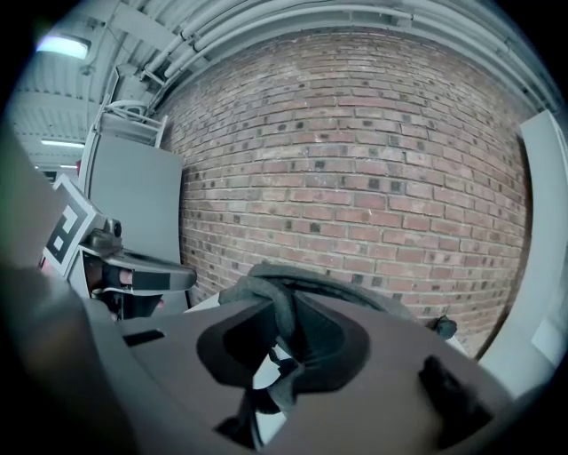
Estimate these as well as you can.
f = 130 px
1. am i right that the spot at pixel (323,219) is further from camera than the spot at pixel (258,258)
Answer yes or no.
No.
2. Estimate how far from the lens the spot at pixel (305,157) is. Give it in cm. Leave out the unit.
48.4
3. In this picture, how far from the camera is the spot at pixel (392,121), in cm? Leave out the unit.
35.2
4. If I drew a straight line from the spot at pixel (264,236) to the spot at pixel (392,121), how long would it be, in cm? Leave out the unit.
71.0
